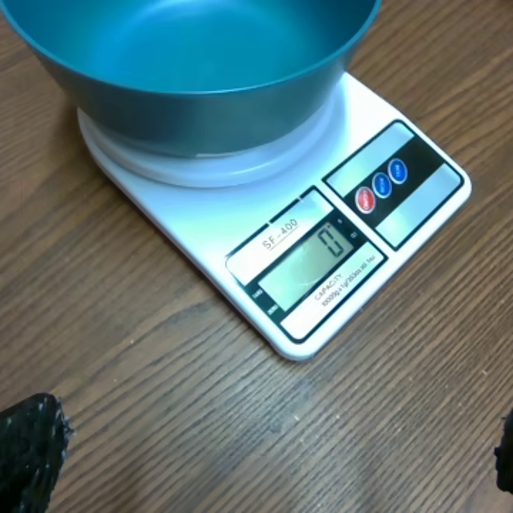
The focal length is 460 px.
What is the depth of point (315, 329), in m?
0.22
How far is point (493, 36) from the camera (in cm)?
35.0
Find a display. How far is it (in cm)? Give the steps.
Position in the image: (321, 251)
Edge pixels: (291, 249), (320, 281)
Size in the image = √((320 − 291)² + (281 − 249)²) = 43 px
Real size ≈ 2.1 cm
Depth = focal length × real size / size in the image = 460 × 2.1 / 43 = 22.5 cm
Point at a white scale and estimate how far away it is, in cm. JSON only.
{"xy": [301, 215], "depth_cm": 24.0}
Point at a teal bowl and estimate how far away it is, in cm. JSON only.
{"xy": [200, 76], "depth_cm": 25.1}
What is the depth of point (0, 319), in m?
0.22
